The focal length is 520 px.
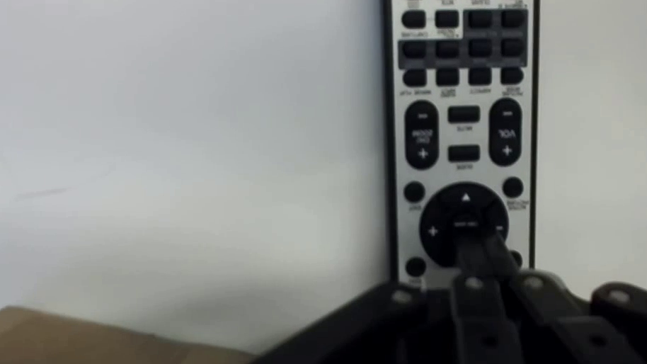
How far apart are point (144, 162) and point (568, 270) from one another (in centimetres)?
15.8

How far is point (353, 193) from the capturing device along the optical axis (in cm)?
18.0

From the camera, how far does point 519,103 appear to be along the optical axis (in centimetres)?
16.6

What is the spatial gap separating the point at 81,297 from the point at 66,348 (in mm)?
24

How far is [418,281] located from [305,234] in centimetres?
4.2

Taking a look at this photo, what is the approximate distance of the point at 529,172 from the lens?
0.553 feet

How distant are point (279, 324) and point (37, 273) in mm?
81

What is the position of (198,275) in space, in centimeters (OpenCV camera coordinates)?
(-4.2, 3.2, 18.2)

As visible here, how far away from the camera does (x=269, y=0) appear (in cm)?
17.3

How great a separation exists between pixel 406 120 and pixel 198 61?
2.74 inches

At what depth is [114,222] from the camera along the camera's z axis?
180 mm

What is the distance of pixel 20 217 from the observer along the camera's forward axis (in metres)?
0.179

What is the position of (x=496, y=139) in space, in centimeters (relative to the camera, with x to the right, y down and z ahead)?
(5.7, -1.4, 16.7)

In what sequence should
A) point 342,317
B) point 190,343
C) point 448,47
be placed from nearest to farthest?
point 342,317 < point 448,47 < point 190,343

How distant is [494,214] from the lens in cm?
16.9

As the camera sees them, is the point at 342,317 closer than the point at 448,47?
Yes

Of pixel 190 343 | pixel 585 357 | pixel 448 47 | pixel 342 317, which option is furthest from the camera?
pixel 190 343

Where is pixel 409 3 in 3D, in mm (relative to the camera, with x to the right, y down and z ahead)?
(27, -55, 161)

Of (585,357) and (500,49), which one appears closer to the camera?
(585,357)

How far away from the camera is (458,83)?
0.164 m

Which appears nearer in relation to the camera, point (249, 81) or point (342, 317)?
point (342, 317)

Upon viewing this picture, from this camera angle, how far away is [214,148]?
0.178 meters

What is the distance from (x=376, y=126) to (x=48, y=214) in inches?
4.38
